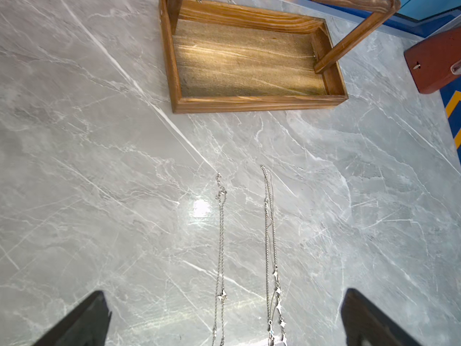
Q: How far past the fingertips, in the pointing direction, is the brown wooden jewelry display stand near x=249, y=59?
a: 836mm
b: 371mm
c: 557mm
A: b
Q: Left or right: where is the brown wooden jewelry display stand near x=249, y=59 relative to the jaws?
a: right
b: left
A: a
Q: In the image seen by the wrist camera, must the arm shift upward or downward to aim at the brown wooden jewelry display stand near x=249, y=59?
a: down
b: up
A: b
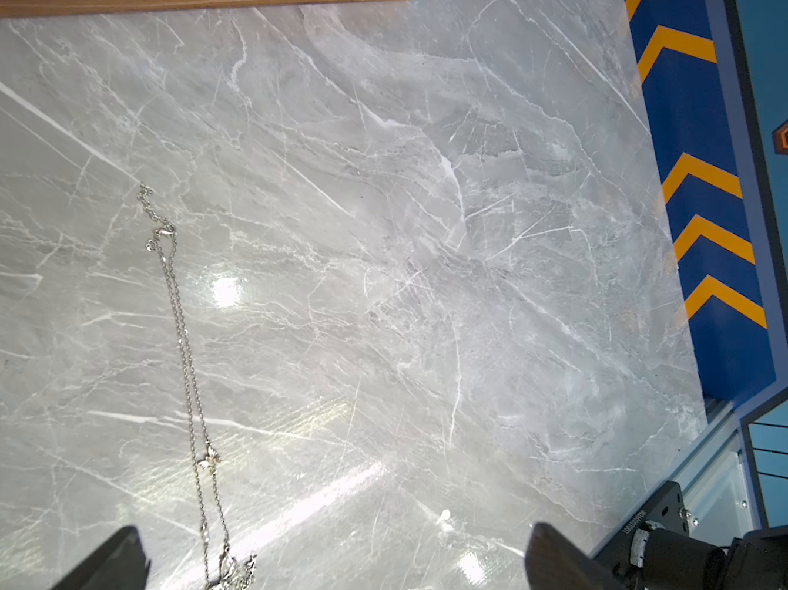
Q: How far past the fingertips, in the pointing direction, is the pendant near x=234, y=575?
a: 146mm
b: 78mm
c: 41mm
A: b
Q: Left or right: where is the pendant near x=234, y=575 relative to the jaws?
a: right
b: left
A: b
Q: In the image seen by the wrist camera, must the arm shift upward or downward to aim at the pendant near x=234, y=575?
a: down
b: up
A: a
